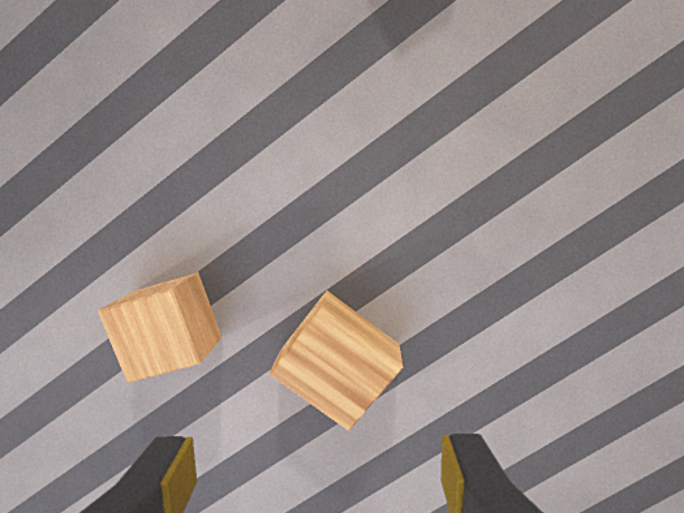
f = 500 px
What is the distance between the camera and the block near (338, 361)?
Roughly 0.198 m

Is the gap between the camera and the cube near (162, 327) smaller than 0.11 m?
No

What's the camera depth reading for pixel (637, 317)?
Roughly 0.217 m

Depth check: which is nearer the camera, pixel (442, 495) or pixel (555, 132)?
Pixel (555, 132)

